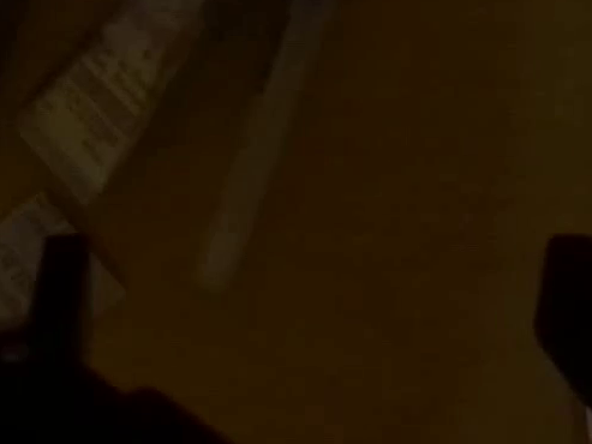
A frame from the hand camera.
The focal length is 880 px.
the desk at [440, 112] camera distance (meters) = 0.208
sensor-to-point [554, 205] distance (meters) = 0.218
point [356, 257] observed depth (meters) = 0.216
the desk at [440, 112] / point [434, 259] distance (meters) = 0.036
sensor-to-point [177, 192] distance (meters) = 0.206
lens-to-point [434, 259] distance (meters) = 0.219
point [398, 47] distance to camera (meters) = 0.203
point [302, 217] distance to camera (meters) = 0.212
